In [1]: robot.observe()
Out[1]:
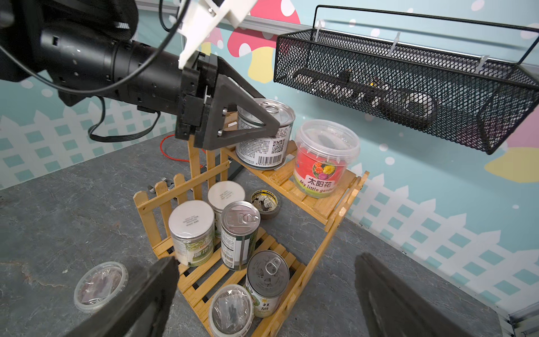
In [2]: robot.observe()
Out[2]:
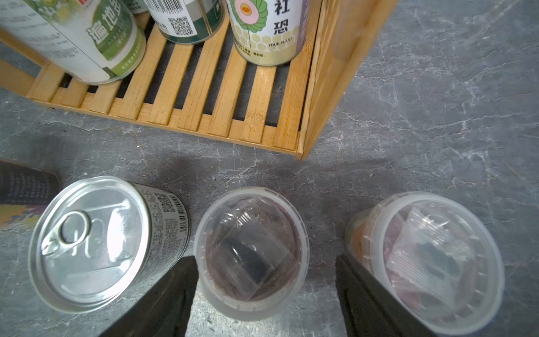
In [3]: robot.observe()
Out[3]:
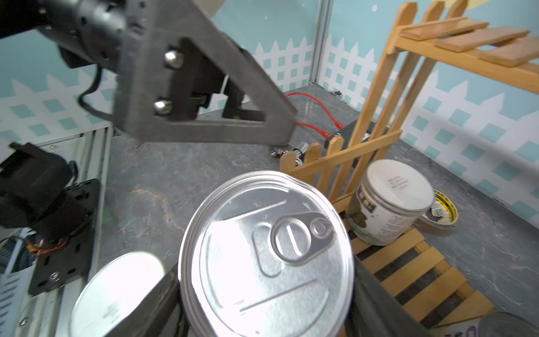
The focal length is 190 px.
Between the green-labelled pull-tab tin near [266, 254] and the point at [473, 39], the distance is 235 mm.
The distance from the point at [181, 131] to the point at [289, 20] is 677 mm.
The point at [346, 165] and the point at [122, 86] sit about 287 mm from each other.
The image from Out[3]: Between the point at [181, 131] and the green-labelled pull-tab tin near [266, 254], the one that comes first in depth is the green-labelled pull-tab tin near [266, 254].
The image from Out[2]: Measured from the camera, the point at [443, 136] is 188 mm away.
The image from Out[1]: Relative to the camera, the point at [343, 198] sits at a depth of 241 mm.
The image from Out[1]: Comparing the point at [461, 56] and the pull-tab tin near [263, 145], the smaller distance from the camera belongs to the pull-tab tin near [263, 145].
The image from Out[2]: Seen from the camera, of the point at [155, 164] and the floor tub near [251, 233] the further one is the point at [155, 164].
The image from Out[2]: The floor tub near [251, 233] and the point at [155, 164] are 134 mm apart.
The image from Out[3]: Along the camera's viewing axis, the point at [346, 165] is 296 mm out.
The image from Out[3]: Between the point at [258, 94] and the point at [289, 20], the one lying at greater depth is the point at [289, 20].
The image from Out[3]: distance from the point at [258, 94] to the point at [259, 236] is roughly 67 mm
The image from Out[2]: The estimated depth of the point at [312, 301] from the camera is 159 mm.
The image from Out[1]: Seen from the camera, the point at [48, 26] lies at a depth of 152 mm.
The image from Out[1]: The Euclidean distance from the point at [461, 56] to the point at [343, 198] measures 343 mm.
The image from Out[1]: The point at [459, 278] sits 501 mm from the camera.
